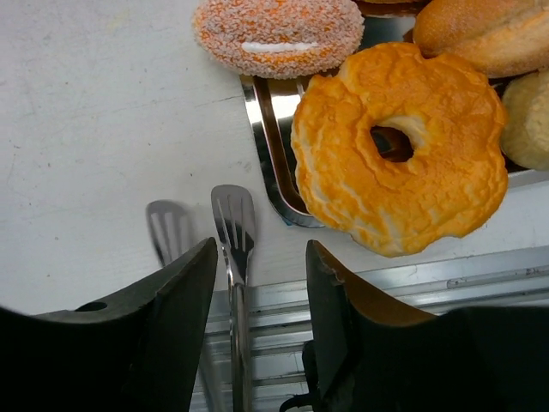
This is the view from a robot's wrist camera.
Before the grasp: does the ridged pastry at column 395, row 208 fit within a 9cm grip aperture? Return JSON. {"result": false}
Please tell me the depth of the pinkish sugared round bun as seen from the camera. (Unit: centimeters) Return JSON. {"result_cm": 20.5}
